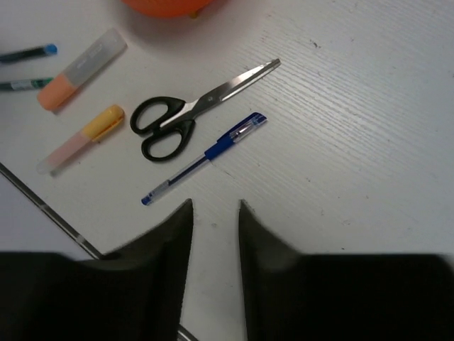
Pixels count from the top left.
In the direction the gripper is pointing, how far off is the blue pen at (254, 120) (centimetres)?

11.5 cm

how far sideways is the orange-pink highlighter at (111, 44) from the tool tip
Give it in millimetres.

119 mm left

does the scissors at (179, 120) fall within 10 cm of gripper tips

nope

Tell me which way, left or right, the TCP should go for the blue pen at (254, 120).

right

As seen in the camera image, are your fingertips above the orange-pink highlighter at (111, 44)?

nope

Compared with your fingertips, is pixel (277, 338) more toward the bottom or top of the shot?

bottom

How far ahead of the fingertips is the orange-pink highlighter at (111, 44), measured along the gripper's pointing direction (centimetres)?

21.0 cm

